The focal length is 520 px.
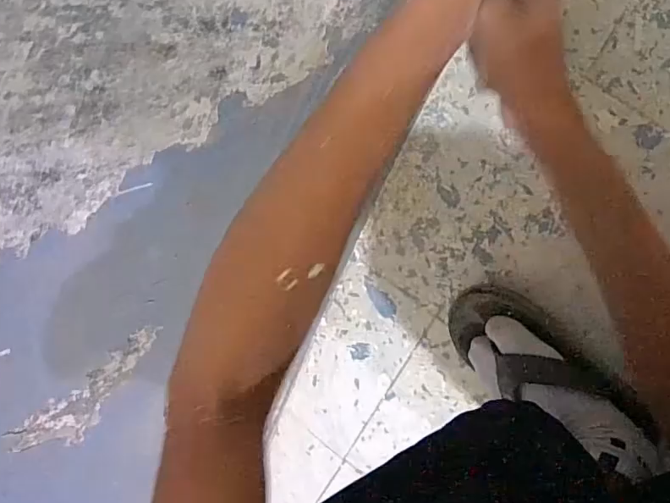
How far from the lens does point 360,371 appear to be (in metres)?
0.663

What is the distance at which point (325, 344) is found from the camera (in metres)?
0.686

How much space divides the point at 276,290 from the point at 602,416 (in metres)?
0.371

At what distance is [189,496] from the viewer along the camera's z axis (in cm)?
22.5

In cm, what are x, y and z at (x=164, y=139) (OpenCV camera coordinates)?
(-9.6, -6.1, 27.4)

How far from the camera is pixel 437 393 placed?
605 mm

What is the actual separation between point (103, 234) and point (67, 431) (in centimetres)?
17.7

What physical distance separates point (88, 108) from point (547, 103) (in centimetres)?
24.3

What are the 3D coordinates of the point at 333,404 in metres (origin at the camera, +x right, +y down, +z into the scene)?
(-0.006, 0.214, 0.713)

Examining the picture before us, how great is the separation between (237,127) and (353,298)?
1.170ft

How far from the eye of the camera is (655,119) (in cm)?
38.5

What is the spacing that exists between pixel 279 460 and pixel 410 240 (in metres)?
0.485

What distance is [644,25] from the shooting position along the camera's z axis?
0.365 metres

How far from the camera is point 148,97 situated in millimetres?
246

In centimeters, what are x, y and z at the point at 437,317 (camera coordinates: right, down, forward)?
(11.4, 7.4, 57.6)

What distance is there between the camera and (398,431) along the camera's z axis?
65.6 centimetres

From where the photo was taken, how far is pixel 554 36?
27.0 centimetres
